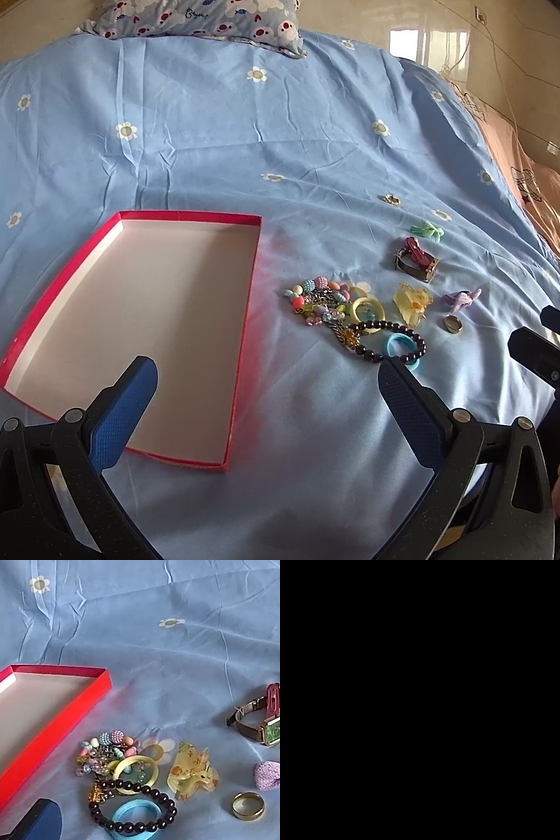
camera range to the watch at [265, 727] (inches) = 9.7
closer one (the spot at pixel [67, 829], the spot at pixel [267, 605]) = spot at pixel [67, 829]
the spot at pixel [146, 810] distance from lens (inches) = 8.9
